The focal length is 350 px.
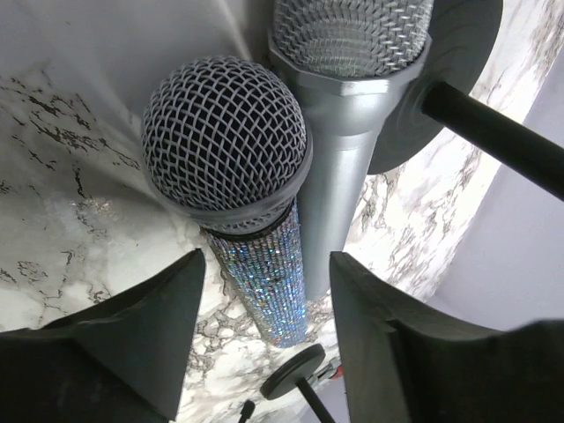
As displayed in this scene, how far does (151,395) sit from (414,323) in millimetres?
66

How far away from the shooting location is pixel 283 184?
0.313ft

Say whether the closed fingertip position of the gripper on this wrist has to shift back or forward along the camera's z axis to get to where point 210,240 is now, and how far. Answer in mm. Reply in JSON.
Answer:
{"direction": "back", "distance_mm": 25}

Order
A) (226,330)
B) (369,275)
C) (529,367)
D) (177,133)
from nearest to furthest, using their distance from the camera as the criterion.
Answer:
(529,367), (177,133), (369,275), (226,330)

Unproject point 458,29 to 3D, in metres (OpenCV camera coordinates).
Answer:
(0.076, -0.081, 0.149)

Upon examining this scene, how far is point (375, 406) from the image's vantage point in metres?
0.081

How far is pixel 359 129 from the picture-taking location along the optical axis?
0.376 feet

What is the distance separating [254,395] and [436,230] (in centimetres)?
34.4

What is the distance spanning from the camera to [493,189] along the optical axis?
0.502 m

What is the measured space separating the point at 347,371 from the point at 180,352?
54 millimetres

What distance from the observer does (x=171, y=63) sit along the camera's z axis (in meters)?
0.106

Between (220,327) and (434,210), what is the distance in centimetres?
27.4

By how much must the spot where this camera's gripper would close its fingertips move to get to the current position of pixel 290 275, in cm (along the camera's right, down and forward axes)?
(0.9, 0.8, 0.8)

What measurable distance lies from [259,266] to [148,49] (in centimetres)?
8.3

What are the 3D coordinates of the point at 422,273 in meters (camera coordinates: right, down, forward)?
(0.255, 0.107, 0.635)

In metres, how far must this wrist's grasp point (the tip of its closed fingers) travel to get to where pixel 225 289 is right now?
0.088

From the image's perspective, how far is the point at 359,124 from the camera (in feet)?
0.368

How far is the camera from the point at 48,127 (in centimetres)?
9.8

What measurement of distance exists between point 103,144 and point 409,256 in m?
0.439

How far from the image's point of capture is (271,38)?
9.9cm

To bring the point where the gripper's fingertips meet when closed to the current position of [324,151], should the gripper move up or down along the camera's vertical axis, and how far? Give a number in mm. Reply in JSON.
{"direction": "up", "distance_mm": 42}

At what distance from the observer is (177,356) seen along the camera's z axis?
10.8 cm

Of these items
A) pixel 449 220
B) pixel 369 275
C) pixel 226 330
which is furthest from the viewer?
pixel 449 220

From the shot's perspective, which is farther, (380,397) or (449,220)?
(449,220)

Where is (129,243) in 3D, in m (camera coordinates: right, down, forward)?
(-0.066, 0.012, 0.147)

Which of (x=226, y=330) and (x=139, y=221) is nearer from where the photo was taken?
(x=139, y=221)

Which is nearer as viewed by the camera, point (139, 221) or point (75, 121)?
point (75, 121)
